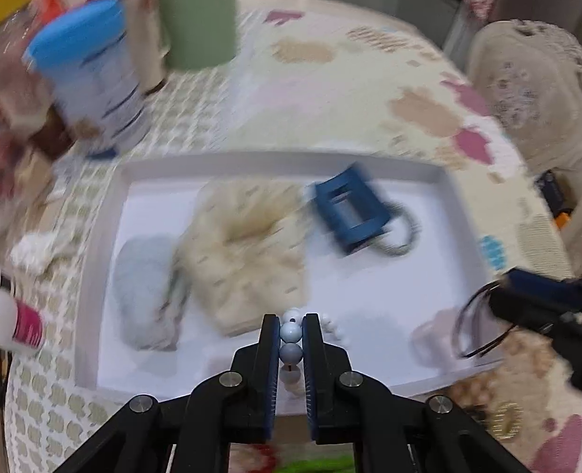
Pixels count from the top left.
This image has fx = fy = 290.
Operator: What's the distance from my viewpoint to the surface at 371,101?
Robot: 36.5 centimeters
Operator: Which one is closer up, the surface at 492,46 or the surface at 312,100?
Robot: the surface at 312,100
Operator: the surface at 375,276 vs the surface at 316,81, which is further away
Robot: the surface at 316,81
Operator: Along the viewing direction, how far away is the surface at 261,109?
Robot: 33.2 centimeters
Operator: In this picture, how far from the camera is the surface at 98,233?
Robot: 20.9 centimeters
